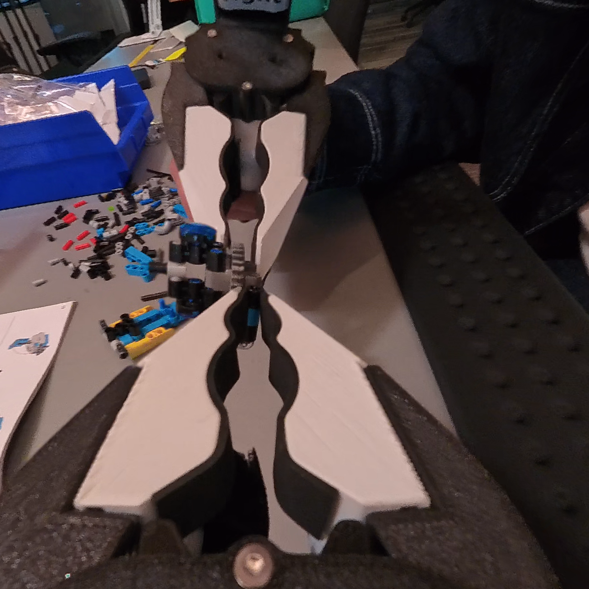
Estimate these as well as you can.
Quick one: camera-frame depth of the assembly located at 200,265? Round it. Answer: Around 15 cm.
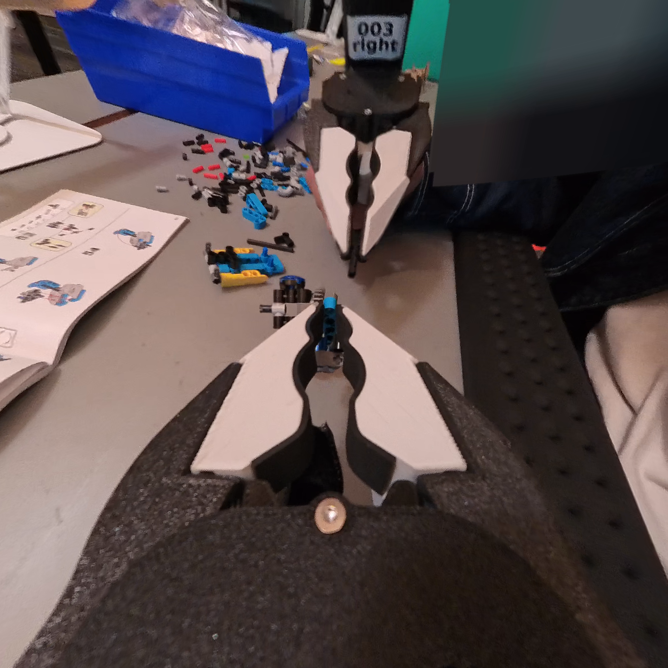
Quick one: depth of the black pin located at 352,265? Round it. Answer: Around 17 cm.
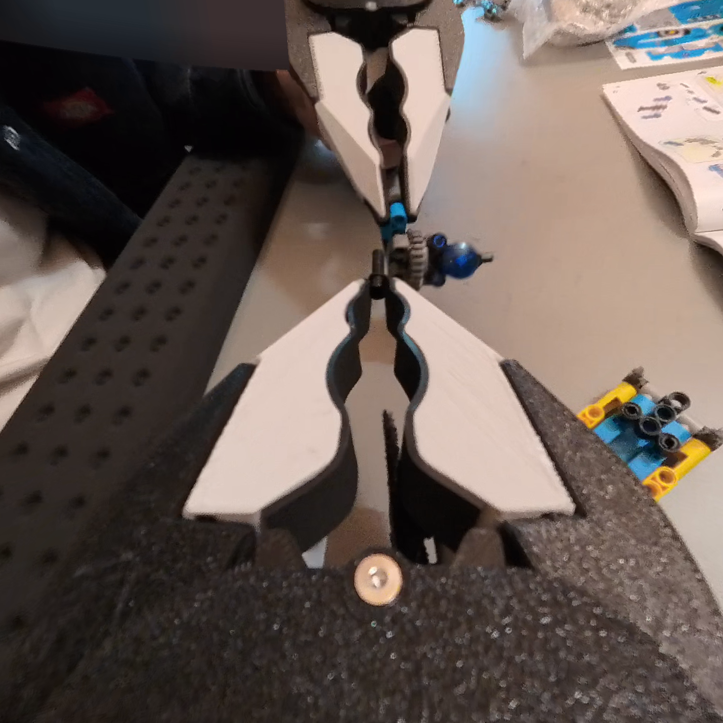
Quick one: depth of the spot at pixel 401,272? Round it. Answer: Around 17 cm.
